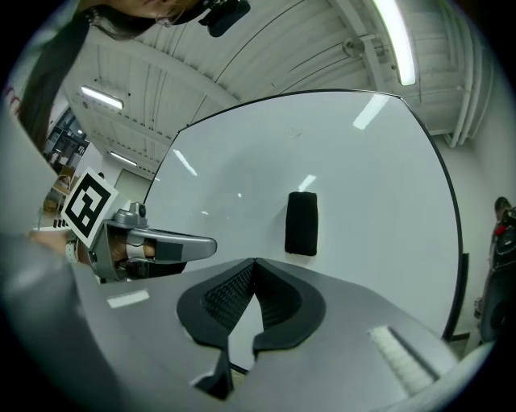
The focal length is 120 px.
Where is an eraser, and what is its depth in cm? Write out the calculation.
Location: (301, 224)
Endpoints: (300, 254), (303, 192)
Size in pixels = √((303 - 300)² + (254 - 192)²) = 62 px
Actual size ≈ 11.3 cm
Depth = focal length × actual size / size in pixels = 120 × 11.3 / 62 = 21.9 cm
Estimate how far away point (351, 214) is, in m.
0.188
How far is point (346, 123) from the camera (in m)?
0.246
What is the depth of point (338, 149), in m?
0.235
